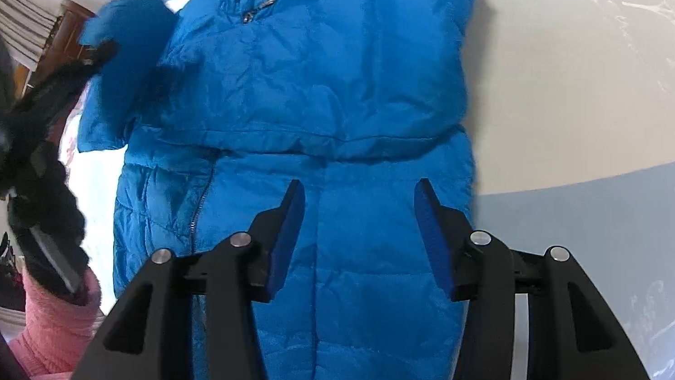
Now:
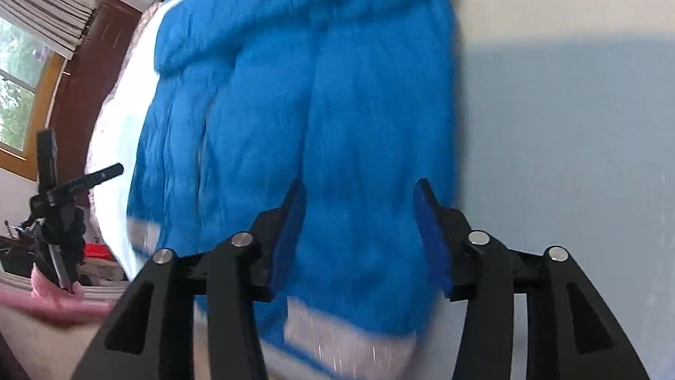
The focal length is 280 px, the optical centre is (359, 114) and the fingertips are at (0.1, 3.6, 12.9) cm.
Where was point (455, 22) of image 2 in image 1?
[474, 163]
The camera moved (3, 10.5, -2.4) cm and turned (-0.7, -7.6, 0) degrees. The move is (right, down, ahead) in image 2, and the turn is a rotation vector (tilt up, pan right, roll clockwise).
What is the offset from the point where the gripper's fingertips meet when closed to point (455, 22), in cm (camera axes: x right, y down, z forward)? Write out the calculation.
In image 1: (474, 163)
Lens distortion: too large to triangulate
Depth by eye ≈ 18.7 cm
Right of the camera ≈ 7.0 cm
Down from the camera ≈ -6.6 cm
From the fingertips = (right, down, depth) − fingertips = (7.0, -6.6, 18.7) − (0.1, 3.6, 12.9) = (6.9, -10.2, 5.8) cm
Between the fingers? no
